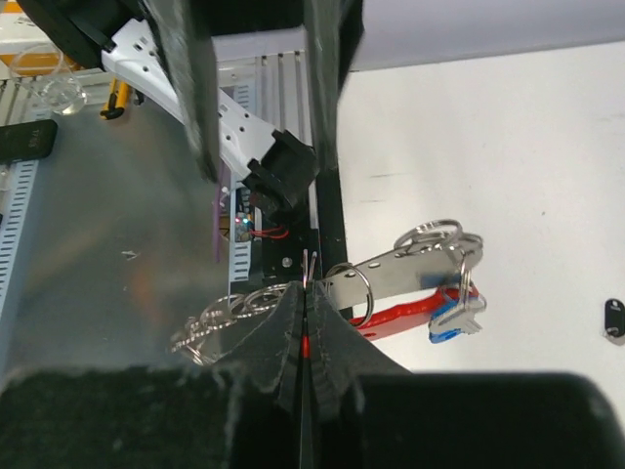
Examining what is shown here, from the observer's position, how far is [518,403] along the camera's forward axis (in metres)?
0.031

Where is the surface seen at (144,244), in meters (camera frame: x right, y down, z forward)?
(-0.249, 0.015, 0.618)

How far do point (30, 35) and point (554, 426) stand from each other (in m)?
1.349

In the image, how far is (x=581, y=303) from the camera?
524 mm

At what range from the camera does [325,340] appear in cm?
9.2

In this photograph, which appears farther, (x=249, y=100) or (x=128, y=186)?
(x=249, y=100)

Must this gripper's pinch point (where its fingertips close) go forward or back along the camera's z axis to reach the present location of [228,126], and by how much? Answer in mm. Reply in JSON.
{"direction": "forward", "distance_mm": 338}

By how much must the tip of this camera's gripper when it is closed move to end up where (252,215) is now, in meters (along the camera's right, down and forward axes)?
(-0.086, -0.047, 0.467)

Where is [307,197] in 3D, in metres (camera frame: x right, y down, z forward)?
(-0.008, -0.053, 0.611)

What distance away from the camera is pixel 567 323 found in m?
0.515

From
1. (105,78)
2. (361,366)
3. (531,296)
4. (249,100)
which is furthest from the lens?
(105,78)

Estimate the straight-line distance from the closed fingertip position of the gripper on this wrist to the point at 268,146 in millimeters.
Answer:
386

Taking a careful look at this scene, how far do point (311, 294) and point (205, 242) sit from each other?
0.504 metres

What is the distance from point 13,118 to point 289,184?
58.7cm

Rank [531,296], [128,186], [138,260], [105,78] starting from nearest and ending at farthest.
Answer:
1. [531,296]
2. [138,260]
3. [128,186]
4. [105,78]

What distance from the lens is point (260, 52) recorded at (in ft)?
2.458

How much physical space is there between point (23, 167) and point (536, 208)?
0.808m

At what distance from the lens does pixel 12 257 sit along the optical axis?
63.3cm

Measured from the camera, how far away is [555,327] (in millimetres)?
515

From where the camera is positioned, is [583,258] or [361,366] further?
[583,258]

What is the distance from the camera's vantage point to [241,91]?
2.362 ft

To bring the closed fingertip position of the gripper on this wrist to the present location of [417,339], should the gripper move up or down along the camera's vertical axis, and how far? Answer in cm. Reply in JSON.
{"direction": "down", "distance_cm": 11.2}

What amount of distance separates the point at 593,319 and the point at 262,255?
0.428 metres

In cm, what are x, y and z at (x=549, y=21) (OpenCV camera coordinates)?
(39.7, -35.6, 70.6)

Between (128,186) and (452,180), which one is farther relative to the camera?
(128,186)

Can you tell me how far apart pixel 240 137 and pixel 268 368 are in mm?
445

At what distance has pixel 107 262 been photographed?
613 millimetres
